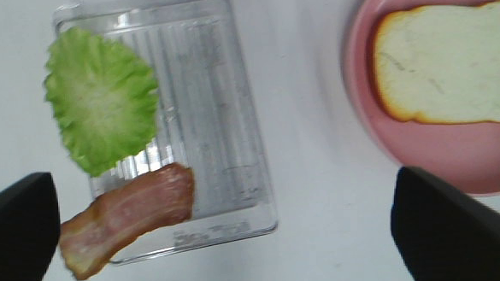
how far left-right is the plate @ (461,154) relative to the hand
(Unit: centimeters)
right 20.9 centimeters
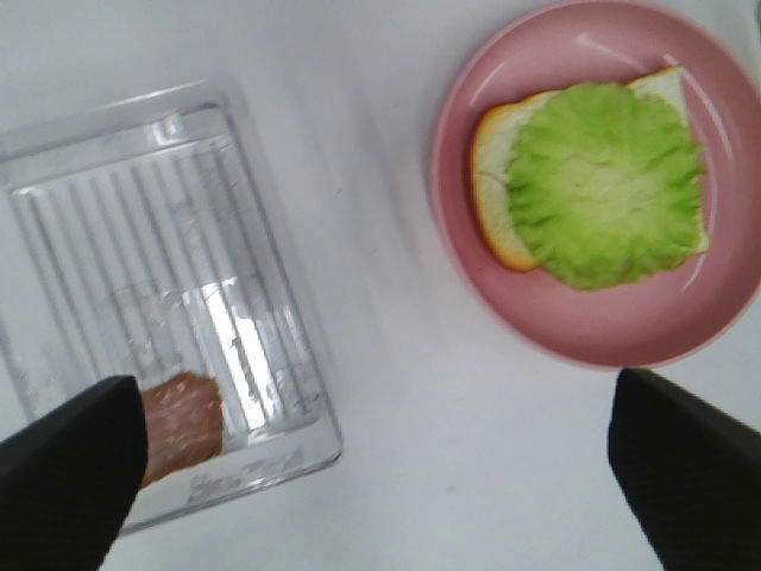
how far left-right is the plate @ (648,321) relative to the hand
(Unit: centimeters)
right 16.2 centimeters
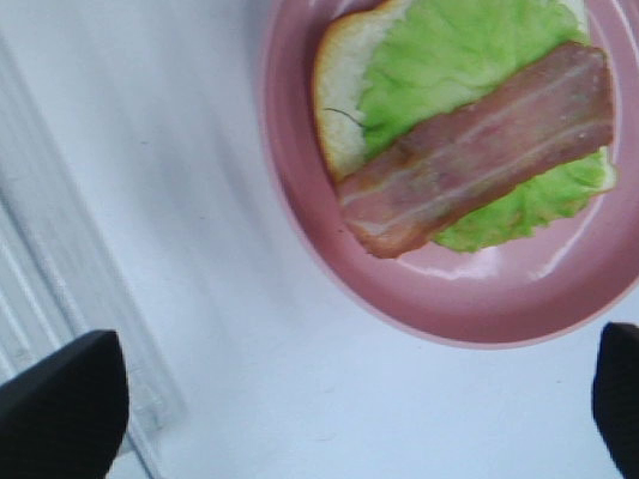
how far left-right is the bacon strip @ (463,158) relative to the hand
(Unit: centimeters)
right 4.6 centimeters
